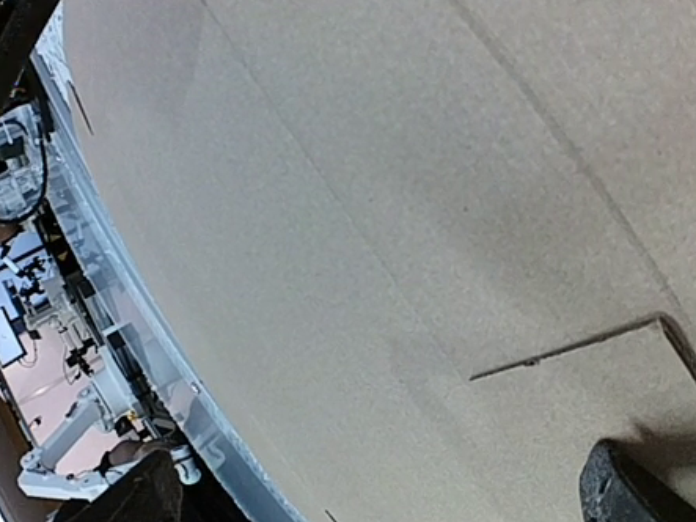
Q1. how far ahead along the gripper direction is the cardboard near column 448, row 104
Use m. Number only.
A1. 0.022

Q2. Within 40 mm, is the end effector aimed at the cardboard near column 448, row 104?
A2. No.

